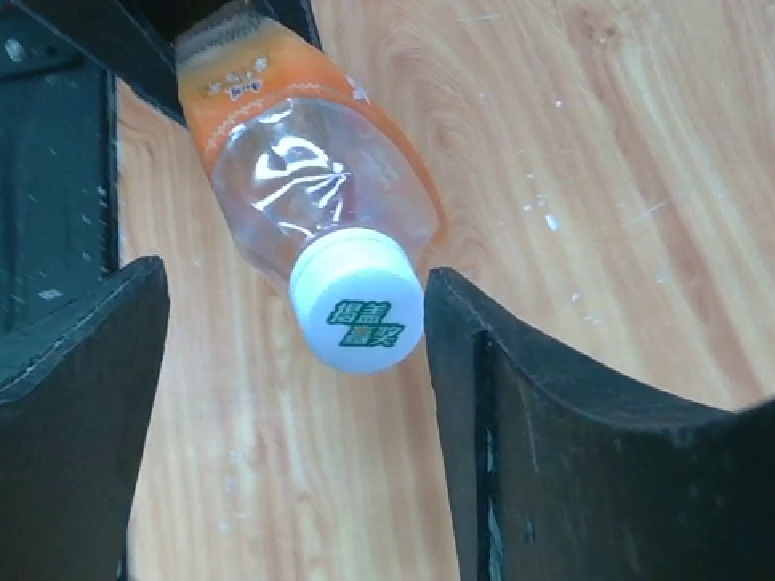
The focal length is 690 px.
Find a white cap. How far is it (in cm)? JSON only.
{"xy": [354, 277], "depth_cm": 15.1}
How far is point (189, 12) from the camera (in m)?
0.235
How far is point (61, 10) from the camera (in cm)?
18.9
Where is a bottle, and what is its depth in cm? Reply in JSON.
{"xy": [321, 181], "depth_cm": 17.9}
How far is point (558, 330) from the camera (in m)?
0.306
